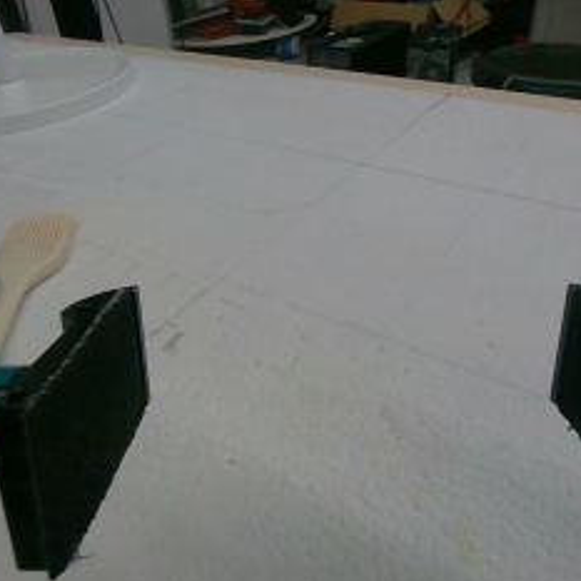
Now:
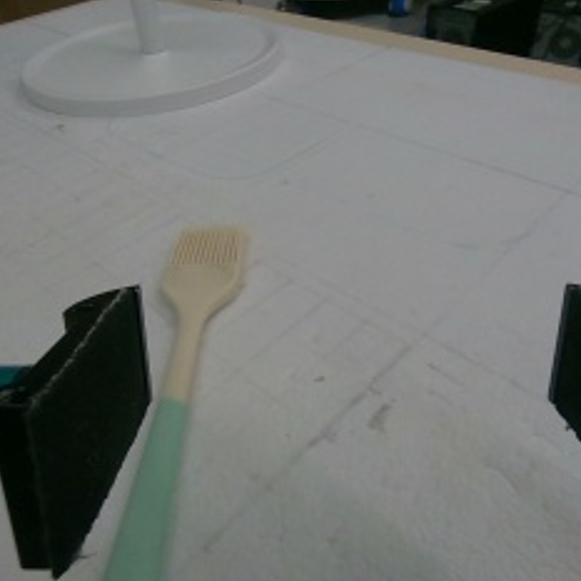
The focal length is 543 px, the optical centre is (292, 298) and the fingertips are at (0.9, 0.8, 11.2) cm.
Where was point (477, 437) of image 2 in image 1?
[254, 347]
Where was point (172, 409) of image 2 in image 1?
out of view
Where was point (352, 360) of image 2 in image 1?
[156, 304]
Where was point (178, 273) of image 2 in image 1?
[6, 255]
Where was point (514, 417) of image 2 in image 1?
[288, 329]
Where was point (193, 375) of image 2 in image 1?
[9, 331]
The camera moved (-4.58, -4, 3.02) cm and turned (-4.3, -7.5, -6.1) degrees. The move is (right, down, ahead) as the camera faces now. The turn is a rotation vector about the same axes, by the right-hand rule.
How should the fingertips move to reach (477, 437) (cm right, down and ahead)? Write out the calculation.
Same point in image 1: (254, 347)
Lens distortion: small
With the camera's turn undone = (254, 347) rotated by (4.3, 7.5, 6.1) degrees = (322, 306)
Disparity in x = 322 - 477 = -155 px
Pixels from centre = 322 - 292 = 30 px
Depth = (focal length * move right - pixels from centre * move ahead) / disparity = (543 * (-4.58) - 30 * 3.02) / (-155) = (-2486.94 - 90.6) / (-155) = -2577.54 / (-155) = 16.6 cm
Right of the camera = (x - centre x) * depth / focal length = (477 - 292) * 16.6 / 543 = 5.7 cm
Down from the camera = (y - centre y) * depth / focal length = (437 - 298) * 16.6 / 543 = 4.2 cm
Offset = (right, down, depth) - fingertips = (5.7, 4.2, 16.6) - (0.9, 0.8, 11.2) = (4.8, 3.4, 5.4) cm
Would closing now pinch that exact spot? no
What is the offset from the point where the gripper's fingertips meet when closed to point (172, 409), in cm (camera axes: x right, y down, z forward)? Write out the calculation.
Same point in image 1: out of view, so can't triangulate
Depth ≈ 17.6 cm
Right of the camera = (x - centre x) * depth / focal length = (172 - 292) * 17.6 / 543 = -3.9 cm
Down from the camera = (y - centre y) * depth / focal length = (409 - 298) * 17.6 / 543 = 3.6 cm
Offset = (right, down, depth) - fingertips = (-3.9, 3.6, 17.6) - (0.9, 0.8, 11.2) = (-4.8, 2.8, 6.4) cm
Would closing now pinch that exact spot? no
